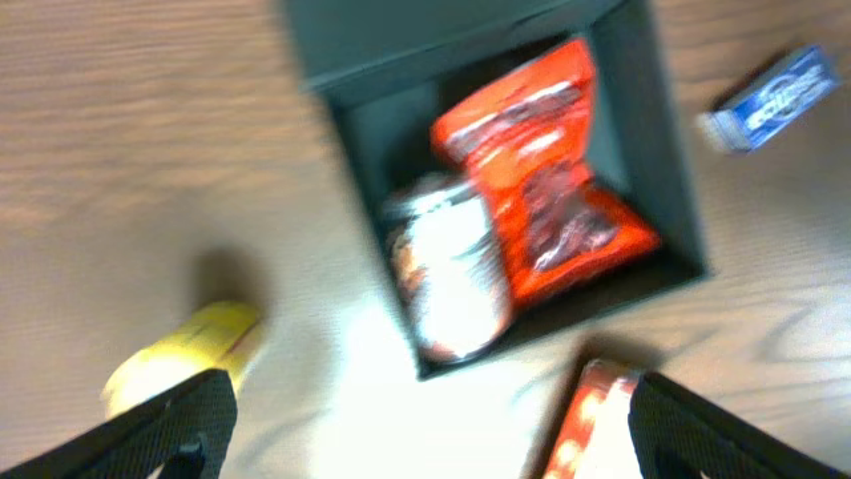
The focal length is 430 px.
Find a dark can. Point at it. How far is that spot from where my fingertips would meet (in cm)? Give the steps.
Where the fingertips would meet: at (424, 392), depth: about 9.5 cm
Dark can: at (442, 241), depth: about 25.3 cm
Forward = object depth - fingertip depth = 25.3 - 9.5 = 15.8 cm
Right of the fingertips: about 0.9 cm
Down from the fingertips: about -3.3 cm
Total distance = sqrt(forward^2 + right^2 + down^2) = sqrt(15.8^2 + 0.9^2 + (-3.3)^2) = 16.2 cm
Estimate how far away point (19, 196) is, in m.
0.298
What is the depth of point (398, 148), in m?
0.315
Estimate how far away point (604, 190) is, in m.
0.332
